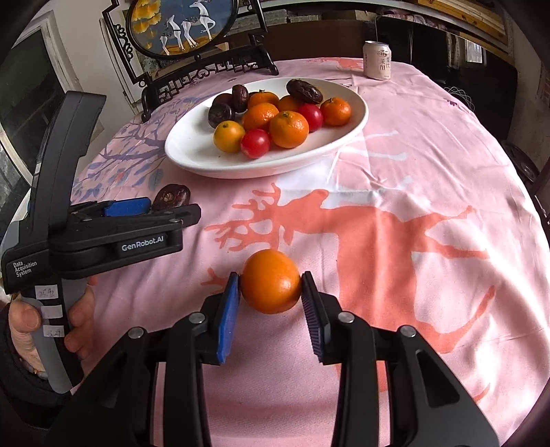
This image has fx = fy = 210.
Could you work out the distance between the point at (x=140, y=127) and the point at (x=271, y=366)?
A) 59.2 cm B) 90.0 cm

A) 59.2 cm

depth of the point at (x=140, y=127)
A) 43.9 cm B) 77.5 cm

A) 43.9 cm

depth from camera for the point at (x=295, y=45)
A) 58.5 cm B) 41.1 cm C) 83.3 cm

C) 83.3 cm

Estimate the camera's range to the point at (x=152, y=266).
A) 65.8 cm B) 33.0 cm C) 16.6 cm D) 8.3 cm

C) 16.6 cm

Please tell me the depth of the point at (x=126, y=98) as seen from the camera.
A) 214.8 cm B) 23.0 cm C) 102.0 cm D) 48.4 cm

C) 102.0 cm

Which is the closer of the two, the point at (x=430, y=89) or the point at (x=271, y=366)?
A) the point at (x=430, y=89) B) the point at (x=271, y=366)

B) the point at (x=271, y=366)

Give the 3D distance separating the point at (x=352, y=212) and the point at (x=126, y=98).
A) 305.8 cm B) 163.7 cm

B) 163.7 cm

